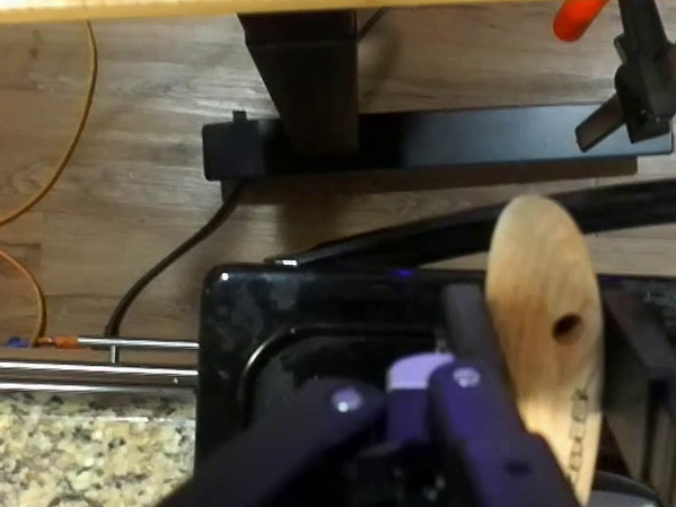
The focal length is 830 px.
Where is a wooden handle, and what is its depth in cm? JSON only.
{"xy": [541, 291], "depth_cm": 15.0}
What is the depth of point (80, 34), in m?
1.223
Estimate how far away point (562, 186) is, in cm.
123.0
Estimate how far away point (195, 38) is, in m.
1.230
